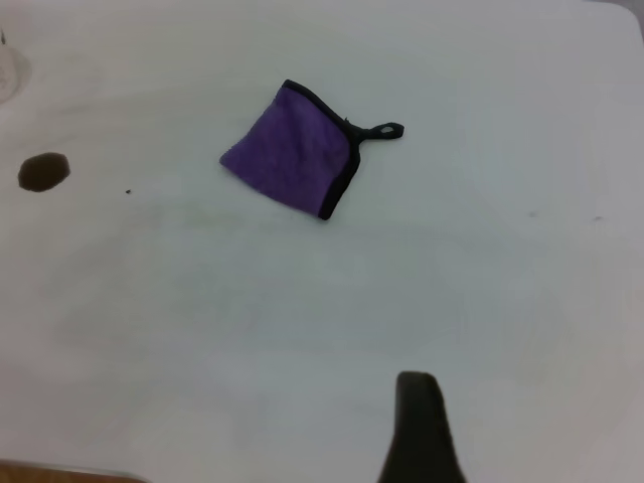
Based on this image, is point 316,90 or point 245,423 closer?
point 245,423

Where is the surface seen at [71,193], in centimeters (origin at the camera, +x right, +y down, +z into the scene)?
(-22.4, -4.9, 56.5)

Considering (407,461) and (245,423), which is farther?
(245,423)

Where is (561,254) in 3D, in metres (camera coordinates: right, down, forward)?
(0.214, 0.006, 0.539)

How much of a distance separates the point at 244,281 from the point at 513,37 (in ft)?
1.34

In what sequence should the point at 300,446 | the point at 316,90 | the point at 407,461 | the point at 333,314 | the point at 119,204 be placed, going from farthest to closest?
the point at 316,90 → the point at 119,204 → the point at 333,314 → the point at 300,446 → the point at 407,461

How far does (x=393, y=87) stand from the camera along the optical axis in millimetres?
637

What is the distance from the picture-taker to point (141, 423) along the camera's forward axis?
461 mm

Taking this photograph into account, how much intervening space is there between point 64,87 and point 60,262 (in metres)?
0.21

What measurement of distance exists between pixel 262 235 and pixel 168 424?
17.7 cm

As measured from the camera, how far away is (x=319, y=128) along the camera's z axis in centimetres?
60.2

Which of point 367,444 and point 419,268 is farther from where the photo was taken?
point 419,268

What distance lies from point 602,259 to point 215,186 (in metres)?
0.35

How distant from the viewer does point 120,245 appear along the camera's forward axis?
0.54 m

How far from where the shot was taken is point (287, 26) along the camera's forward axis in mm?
680

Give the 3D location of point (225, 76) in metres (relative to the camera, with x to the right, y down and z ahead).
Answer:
(-0.094, -0.177, 0.641)

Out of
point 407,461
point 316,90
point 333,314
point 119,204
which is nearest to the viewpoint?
point 407,461

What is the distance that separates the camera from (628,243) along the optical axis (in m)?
0.55

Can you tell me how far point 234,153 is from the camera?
0.59 meters

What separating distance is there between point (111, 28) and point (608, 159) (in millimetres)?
533

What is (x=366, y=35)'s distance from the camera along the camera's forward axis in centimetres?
67.4

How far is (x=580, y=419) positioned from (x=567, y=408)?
0.01 metres

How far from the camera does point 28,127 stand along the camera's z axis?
0.60 m
